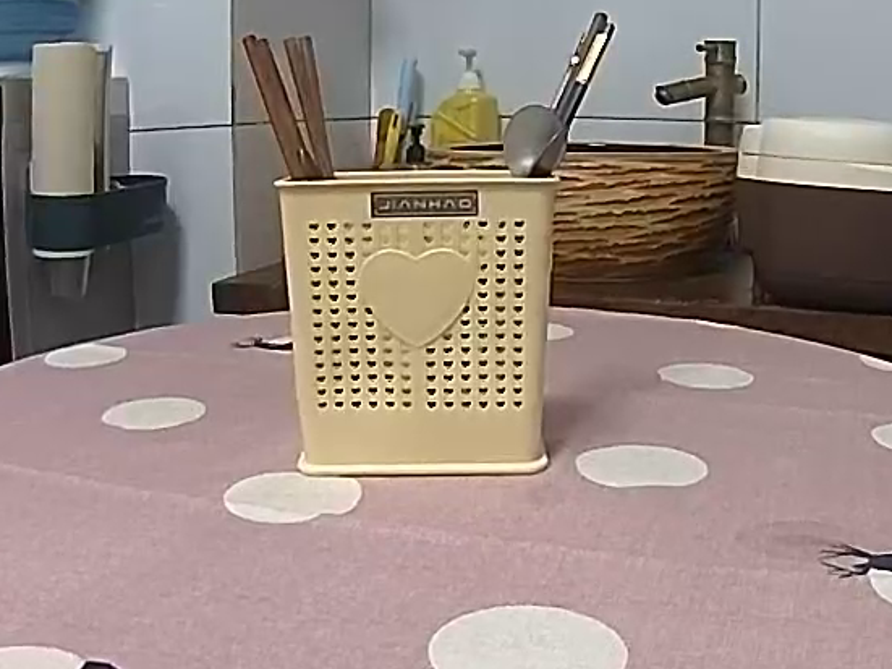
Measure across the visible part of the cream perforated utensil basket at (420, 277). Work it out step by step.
Actual size ~ 13.1 cm
Opposite edges: (292, 323), (546, 323)
Apparent size = 546 - 292 = 254 px
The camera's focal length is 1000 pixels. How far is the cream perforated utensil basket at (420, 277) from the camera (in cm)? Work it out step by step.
Distance = focal length * actual size / apparent size = 1000 * 13.1 / 254 = 51.6 cm
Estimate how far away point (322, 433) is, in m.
0.52
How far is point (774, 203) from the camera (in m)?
0.95
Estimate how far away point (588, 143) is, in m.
1.45
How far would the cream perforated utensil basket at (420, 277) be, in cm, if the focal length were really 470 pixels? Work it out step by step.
Distance = focal length * actual size / apparent size = 470 * 13.1 / 254 = 24.2 cm
